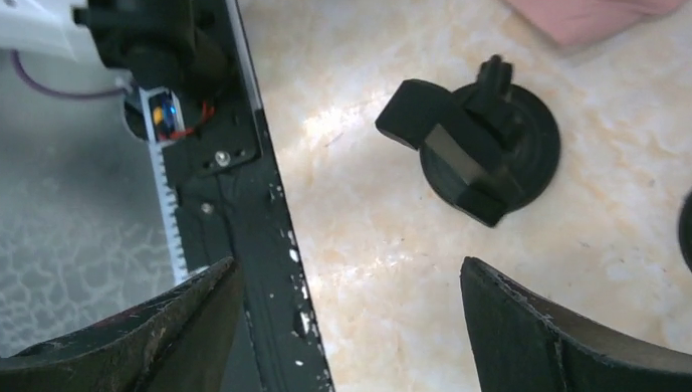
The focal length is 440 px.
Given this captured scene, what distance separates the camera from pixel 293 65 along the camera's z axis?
42.5cm

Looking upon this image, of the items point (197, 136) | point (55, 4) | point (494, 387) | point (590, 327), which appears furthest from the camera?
point (197, 136)

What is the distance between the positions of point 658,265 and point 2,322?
2.080ft

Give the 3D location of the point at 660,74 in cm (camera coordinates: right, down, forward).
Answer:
(24.7, -9.5, 33.1)

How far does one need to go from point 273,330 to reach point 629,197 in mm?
314

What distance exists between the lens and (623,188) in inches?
12.89

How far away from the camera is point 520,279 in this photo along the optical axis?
0.34 metres

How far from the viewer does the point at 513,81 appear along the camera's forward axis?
0.36 m

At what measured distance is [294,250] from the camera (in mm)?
396

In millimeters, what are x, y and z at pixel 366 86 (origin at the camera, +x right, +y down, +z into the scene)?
(19, -99, 400)

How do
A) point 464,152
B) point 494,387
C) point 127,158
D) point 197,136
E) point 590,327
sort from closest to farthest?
1. point 590,327
2. point 494,387
3. point 464,152
4. point 197,136
5. point 127,158

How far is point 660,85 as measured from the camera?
1.084 ft

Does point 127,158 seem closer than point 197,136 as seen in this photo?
No

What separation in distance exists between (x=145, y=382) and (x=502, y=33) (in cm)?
38.0

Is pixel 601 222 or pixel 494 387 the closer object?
pixel 494 387

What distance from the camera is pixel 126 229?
447 millimetres

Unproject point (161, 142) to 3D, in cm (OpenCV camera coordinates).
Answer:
(-18.8, -5.4, 45.0)

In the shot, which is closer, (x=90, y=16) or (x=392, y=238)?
(x=90, y=16)

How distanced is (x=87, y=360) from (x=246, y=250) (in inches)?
13.56

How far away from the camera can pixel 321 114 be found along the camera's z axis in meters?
0.41

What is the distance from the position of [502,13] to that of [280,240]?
0.919 ft

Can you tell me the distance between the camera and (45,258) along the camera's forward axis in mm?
471

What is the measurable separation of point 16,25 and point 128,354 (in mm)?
308
